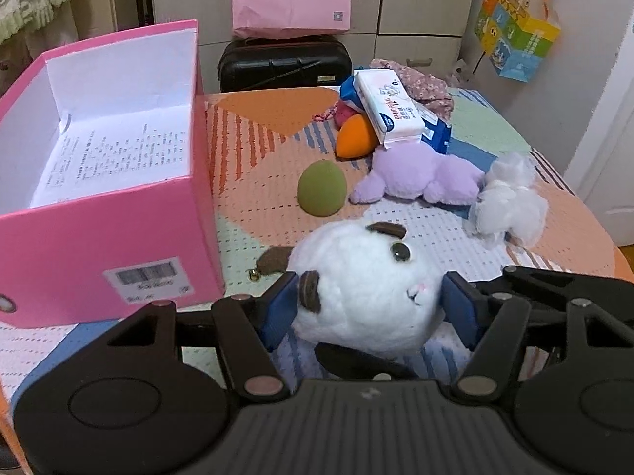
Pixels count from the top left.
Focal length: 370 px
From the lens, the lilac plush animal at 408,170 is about 30 centimeters away.
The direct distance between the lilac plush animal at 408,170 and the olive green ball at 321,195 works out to 7 centimeters.
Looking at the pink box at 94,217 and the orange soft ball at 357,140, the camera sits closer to the pink box.
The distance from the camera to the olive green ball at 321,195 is 28 centimeters.
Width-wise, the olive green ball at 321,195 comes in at 4 centimeters.
